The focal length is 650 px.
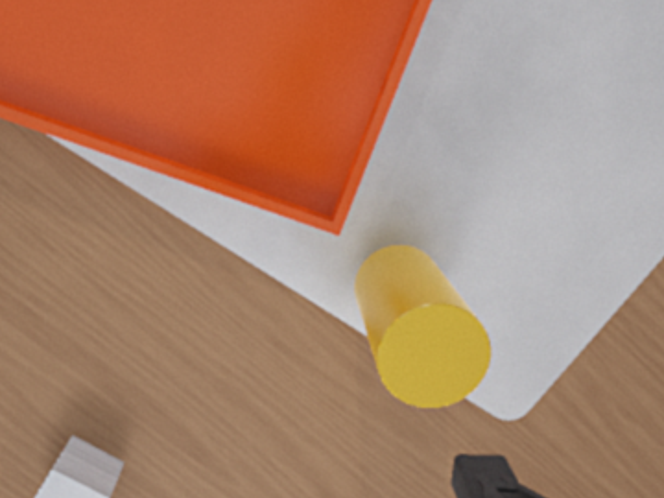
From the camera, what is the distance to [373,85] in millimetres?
291

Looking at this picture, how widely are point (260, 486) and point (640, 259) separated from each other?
0.225 metres

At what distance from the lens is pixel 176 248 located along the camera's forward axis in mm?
307

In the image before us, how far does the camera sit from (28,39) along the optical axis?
10.81 inches

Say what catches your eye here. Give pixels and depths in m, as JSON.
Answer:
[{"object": "block", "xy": [76, 489], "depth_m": 0.303}, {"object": "cylinder", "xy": [419, 329], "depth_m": 0.237}]

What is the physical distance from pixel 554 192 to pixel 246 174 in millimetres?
144

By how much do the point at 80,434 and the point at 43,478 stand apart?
1.39 inches

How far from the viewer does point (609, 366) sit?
339 mm

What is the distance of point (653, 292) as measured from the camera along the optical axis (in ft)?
1.084

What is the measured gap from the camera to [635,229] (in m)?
0.321

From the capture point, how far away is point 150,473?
1.108ft

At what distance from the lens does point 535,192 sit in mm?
312

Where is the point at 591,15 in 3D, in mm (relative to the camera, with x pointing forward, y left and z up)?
(293, -111, 100)

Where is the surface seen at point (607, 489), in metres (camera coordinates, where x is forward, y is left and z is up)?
(0.360, -0.150, -0.132)
